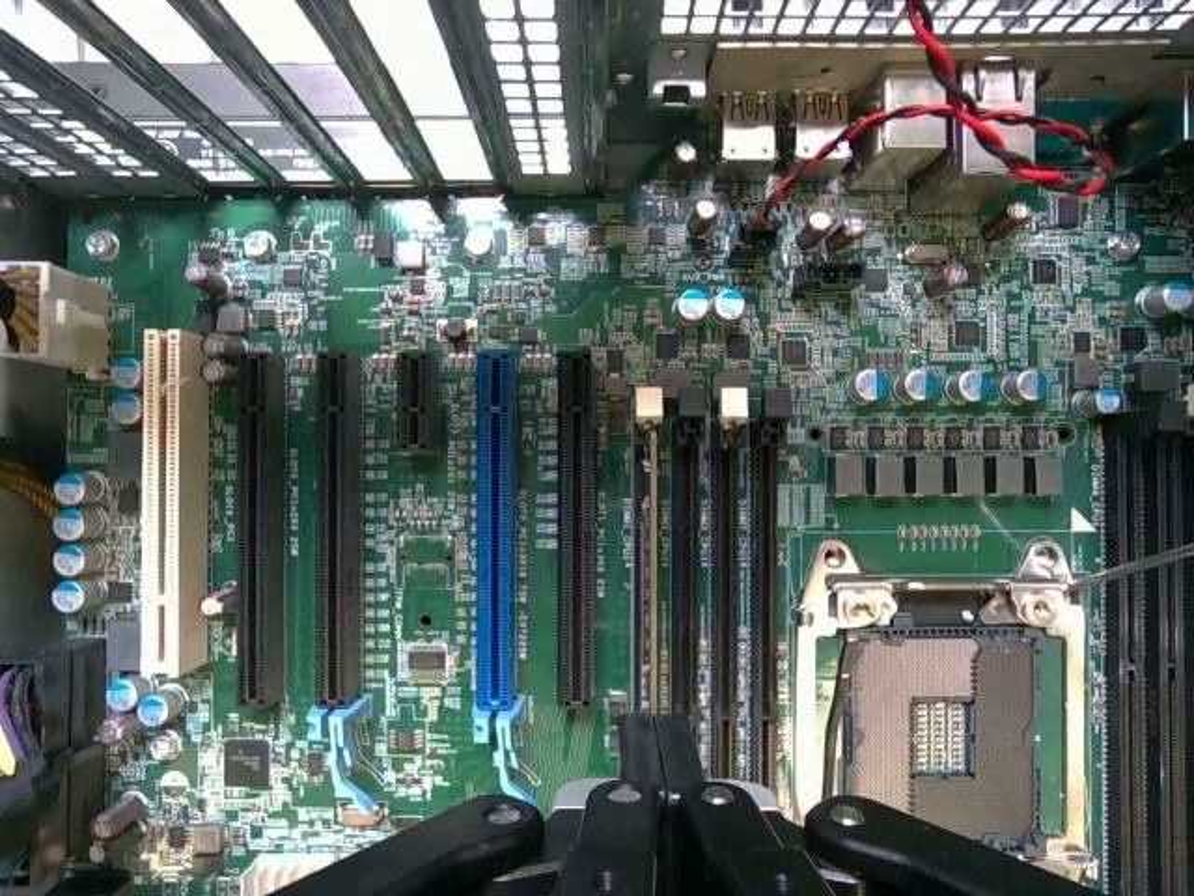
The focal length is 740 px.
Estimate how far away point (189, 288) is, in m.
0.195
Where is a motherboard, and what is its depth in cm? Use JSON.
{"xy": [461, 484], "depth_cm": 19.6}
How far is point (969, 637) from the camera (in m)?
0.193
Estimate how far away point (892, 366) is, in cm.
19.5
